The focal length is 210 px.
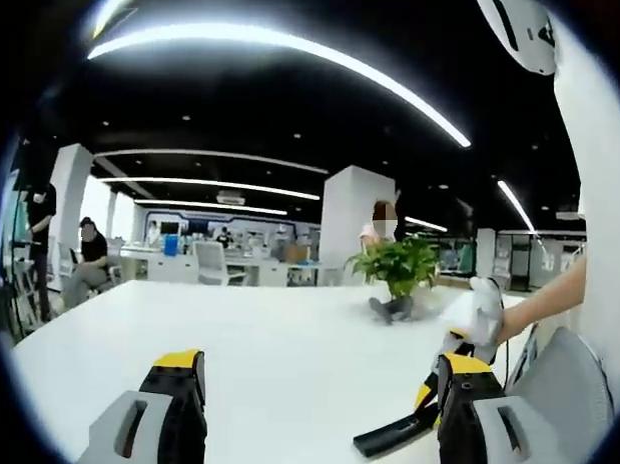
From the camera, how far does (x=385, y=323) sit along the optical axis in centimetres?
63.0

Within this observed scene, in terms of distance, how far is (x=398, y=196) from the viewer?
3.904 meters

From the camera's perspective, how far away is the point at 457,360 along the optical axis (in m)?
0.074

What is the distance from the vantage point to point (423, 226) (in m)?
3.972

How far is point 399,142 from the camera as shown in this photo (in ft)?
7.941

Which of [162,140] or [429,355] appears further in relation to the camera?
[162,140]

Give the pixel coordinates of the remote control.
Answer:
(394,434)

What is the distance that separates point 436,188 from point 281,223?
11.295 feet

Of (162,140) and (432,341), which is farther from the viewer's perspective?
(162,140)

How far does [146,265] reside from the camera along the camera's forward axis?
2016mm

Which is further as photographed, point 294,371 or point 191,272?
point 191,272

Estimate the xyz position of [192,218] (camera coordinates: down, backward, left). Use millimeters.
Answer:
(-367, -4488, 2782)

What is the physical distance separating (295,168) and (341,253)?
5.685 feet

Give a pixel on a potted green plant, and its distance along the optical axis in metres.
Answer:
(397,267), 0.713 metres

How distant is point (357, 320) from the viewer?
2.166ft

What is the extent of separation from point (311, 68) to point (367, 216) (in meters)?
2.306

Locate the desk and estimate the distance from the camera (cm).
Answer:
(243,342), 44.2 cm

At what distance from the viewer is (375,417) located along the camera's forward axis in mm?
202

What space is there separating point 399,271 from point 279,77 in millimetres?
1924

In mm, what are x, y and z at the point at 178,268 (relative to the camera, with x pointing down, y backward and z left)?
(388, -2102, 1534)
